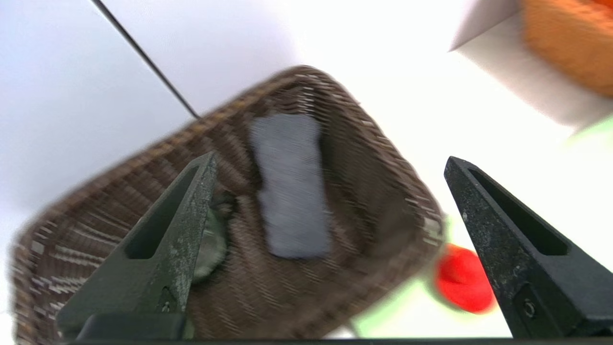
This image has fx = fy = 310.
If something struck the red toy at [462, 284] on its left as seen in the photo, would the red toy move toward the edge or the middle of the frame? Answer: The edge.
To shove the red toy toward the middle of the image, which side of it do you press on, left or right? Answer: Right.
